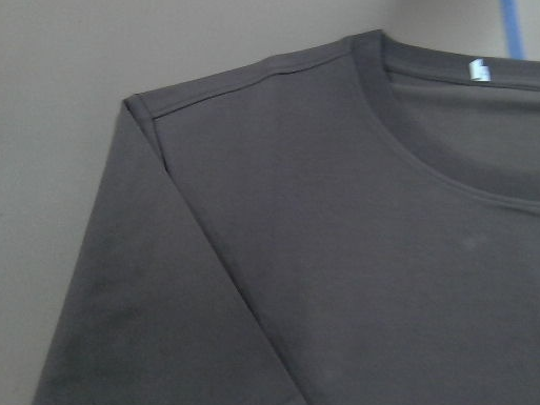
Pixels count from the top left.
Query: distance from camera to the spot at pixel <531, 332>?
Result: 24.4cm
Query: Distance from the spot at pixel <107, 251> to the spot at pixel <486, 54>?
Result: 26.1cm
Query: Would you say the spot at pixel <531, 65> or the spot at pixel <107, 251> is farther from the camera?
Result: The spot at pixel <531, 65>
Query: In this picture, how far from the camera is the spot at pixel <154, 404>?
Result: 22.3cm
